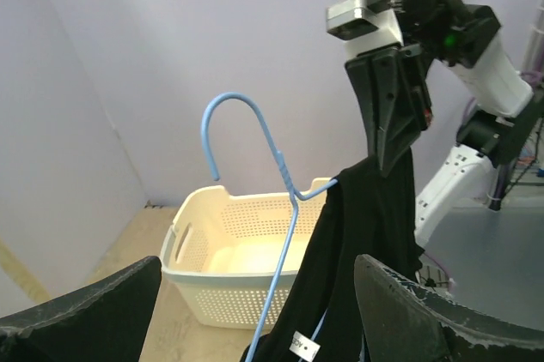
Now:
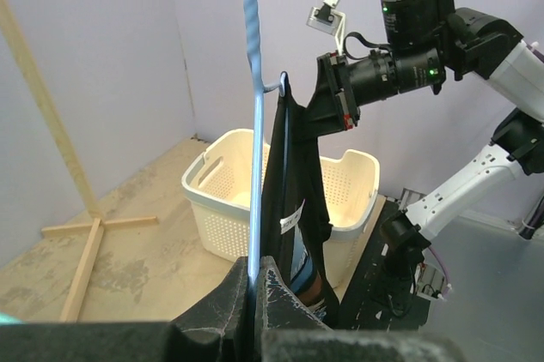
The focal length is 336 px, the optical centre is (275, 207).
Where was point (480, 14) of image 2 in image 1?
moved
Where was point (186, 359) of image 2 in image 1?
on the gripper
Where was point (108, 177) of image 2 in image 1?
[69, 279]
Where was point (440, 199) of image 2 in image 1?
[425, 205]
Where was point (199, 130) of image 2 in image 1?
[151, 195]
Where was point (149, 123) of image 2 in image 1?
[97, 207]
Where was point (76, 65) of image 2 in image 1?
[1, 174]
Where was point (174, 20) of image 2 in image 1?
[95, 95]
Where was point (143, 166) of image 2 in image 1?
[103, 254]
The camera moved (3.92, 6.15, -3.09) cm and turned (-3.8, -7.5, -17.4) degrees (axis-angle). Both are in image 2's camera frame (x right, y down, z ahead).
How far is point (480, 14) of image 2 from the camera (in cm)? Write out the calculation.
Same point in image 1: it moved, so can't triangulate
Estimated depth ≈ 38.8 cm
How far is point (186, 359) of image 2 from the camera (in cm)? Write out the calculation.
Same point in image 1: it moves with the camera, so can't triangulate
Estimated depth ≈ 4.3 cm
